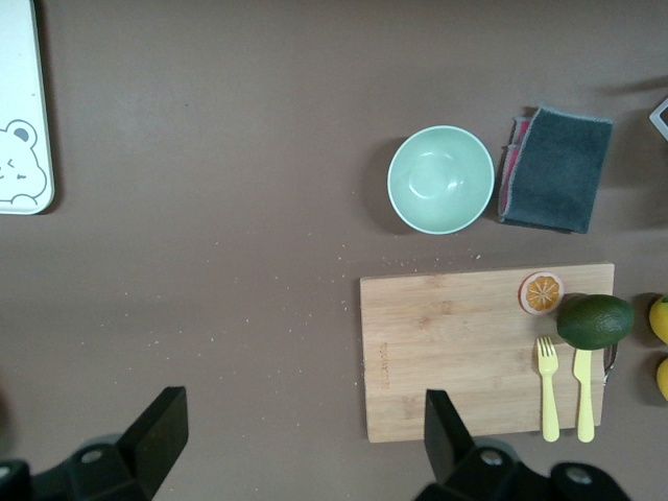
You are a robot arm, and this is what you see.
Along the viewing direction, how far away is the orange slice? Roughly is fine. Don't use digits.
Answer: Twenty inches.
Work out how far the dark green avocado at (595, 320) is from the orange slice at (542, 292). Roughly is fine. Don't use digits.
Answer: Three inches.
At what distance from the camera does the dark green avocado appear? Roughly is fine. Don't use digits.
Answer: Eighteen inches.
